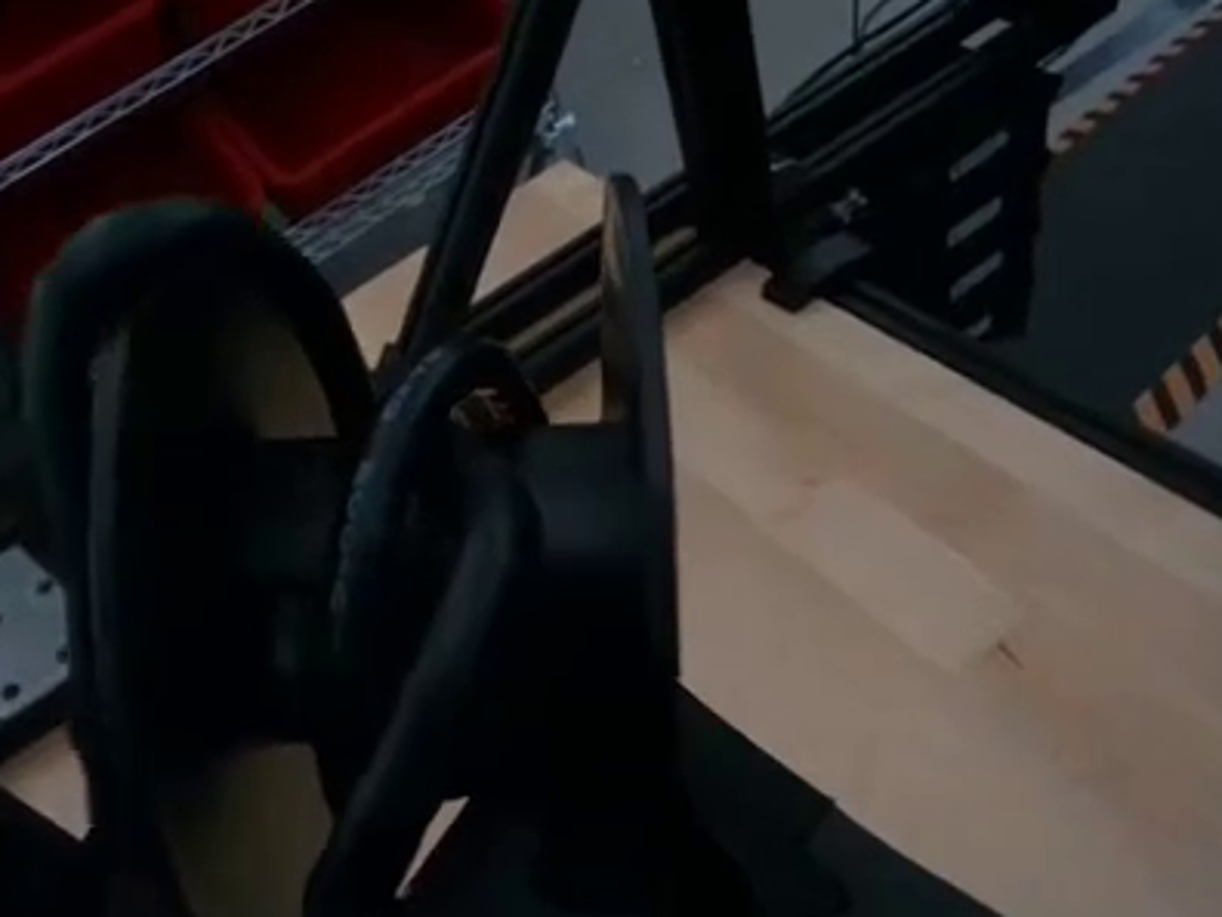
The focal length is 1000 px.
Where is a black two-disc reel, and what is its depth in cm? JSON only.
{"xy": [359, 557], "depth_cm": 9.5}
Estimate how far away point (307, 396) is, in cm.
12.4
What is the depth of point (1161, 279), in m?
1.438
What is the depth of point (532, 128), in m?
0.439
